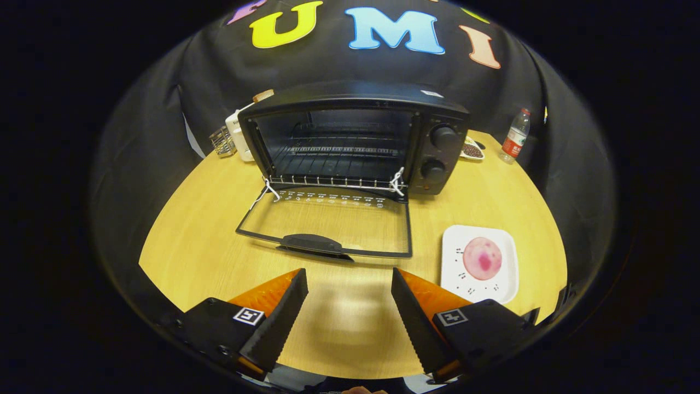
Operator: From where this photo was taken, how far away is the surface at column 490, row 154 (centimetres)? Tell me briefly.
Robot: Roughly 45.1 centimetres from the viewpoint.
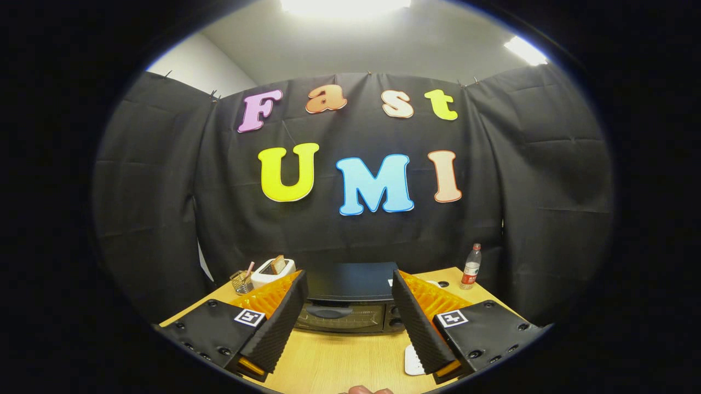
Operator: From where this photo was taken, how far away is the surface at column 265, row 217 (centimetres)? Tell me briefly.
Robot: Roughly 76.4 centimetres from the viewpoint.
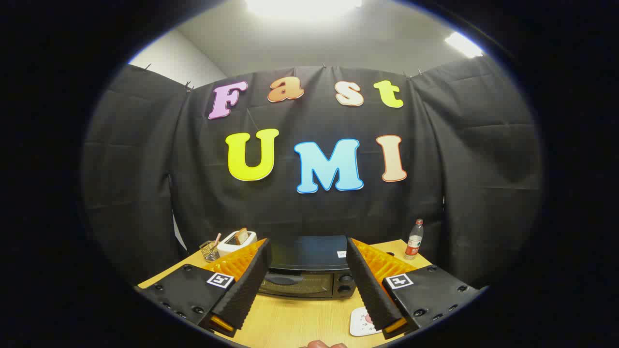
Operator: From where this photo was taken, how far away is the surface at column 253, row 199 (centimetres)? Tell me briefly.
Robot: Roughly 76.6 centimetres from the viewpoint.
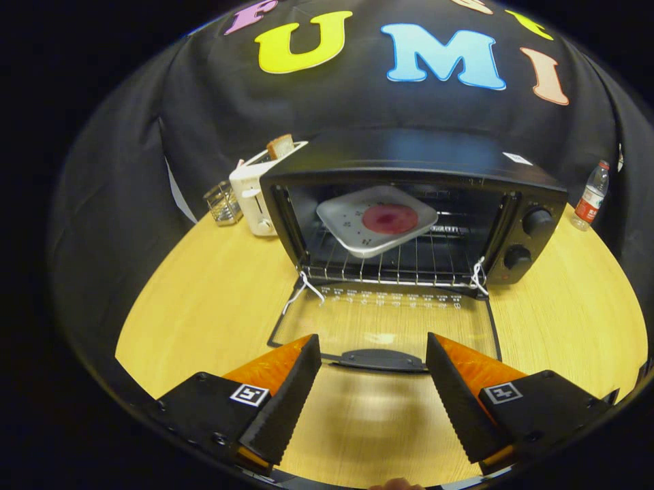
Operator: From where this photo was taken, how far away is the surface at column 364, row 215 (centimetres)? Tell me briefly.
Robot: Roughly 31.6 centimetres from the viewpoint.
